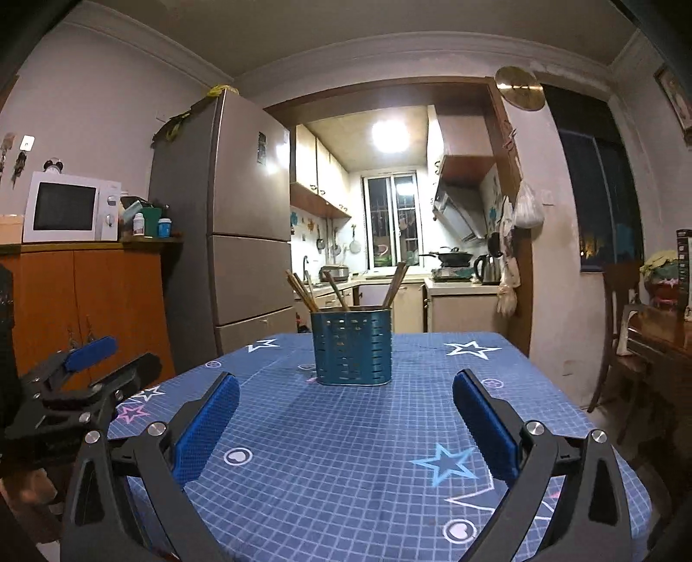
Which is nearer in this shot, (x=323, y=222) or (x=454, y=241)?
(x=454, y=241)

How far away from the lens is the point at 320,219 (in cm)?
344.3

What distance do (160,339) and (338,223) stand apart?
3048 millimetres

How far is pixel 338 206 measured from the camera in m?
3.001

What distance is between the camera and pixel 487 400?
0.084 m

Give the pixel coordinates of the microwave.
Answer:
[69,208]

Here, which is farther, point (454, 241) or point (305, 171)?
point (454, 241)

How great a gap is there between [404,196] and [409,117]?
4.946ft

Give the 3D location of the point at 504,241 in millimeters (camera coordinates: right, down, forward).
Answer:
(901, -299, 1292)

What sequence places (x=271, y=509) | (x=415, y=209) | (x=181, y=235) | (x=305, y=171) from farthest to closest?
(x=415, y=209) → (x=305, y=171) → (x=181, y=235) → (x=271, y=509)

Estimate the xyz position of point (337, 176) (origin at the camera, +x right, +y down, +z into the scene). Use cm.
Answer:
(-9.2, -140.2, 296.0)

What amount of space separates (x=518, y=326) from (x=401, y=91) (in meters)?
1.616

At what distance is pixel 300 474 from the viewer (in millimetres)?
236

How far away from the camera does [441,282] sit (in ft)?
6.526

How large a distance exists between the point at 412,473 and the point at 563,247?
1509 mm

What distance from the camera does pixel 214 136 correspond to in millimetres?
867

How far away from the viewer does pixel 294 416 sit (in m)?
0.368

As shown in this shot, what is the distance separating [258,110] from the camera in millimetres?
1054

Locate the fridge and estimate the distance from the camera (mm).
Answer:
(261, 147), 1107 mm
